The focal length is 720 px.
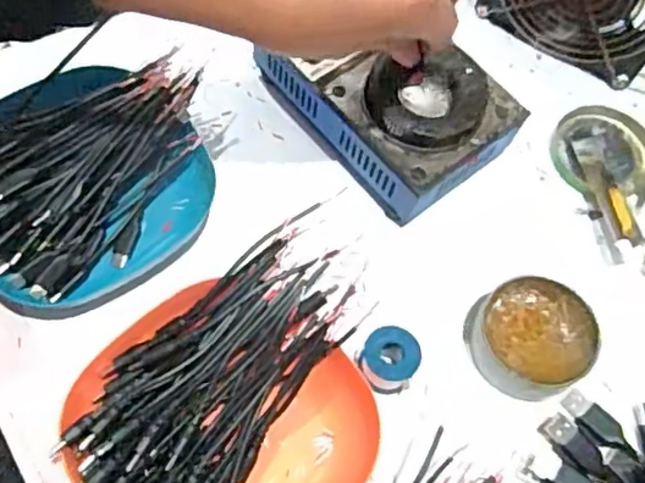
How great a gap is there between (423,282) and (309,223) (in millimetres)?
86

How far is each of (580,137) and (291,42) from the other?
0.784 feet

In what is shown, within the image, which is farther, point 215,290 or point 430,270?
point 430,270

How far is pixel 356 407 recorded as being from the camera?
0.369 meters

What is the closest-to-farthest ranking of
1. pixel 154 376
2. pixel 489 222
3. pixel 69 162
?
pixel 154 376 < pixel 69 162 < pixel 489 222

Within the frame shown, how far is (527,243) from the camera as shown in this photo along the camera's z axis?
45.0 centimetres

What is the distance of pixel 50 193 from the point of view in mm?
397

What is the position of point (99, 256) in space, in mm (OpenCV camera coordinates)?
(-125, 9, 402)

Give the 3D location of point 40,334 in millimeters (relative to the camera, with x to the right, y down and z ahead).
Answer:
(-160, 53, 405)

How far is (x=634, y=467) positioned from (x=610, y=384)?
0.152 ft

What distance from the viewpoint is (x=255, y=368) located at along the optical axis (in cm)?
36.8

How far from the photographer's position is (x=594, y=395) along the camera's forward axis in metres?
0.406

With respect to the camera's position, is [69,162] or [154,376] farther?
[69,162]

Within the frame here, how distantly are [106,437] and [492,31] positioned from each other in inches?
14.75

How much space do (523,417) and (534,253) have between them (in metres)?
0.104

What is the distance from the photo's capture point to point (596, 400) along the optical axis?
40.5cm

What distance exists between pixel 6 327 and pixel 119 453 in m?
0.117

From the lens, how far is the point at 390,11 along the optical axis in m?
0.315

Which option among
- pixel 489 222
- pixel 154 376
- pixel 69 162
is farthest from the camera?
pixel 489 222

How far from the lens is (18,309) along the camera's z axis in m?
0.386

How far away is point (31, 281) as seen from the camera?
0.384 meters

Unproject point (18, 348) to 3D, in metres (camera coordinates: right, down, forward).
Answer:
(-0.168, 0.059, 0.393)
